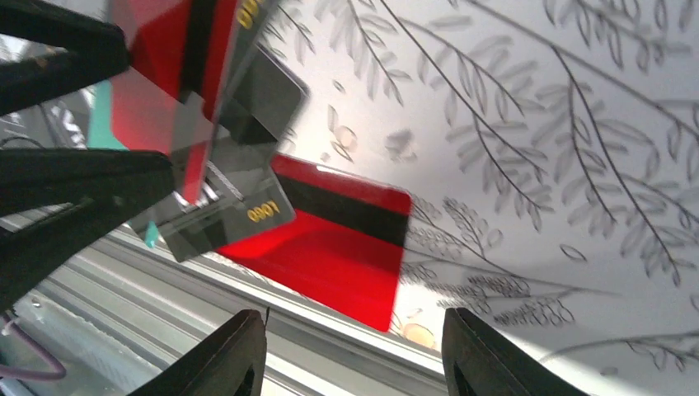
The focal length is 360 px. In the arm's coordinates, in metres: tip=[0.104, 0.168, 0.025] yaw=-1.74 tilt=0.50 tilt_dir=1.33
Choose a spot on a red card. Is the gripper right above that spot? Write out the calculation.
Red card: pixel (330, 255)
Spot straight below the gripper: (390, 285)
Gap right in the image ≈ -0.022 m
Gap up in the image ≈ 0.004 m
Image right, in the arm's axes = (cos(yaw), sin(yaw)) = (cos(-1.74), sin(-1.74)) = (-0.168, -0.986)
Image up, in the arm's axes = (-sin(yaw), cos(yaw)) = (0.986, -0.168)
Move = gap right × image right + gap up × image up = -0.022 × (-0.168, -0.986) + 0.004 × (0.986, -0.168) = (0.008, 0.021) m
Goal = tip + move = (0.104, 0.168) + (0.008, 0.021) = (0.112, 0.189) m
Length of the move = √(0.008² + 0.021²) = 0.022 m
Lined up (within 0.02 m)? 0.022 ≥ 0.02, so no
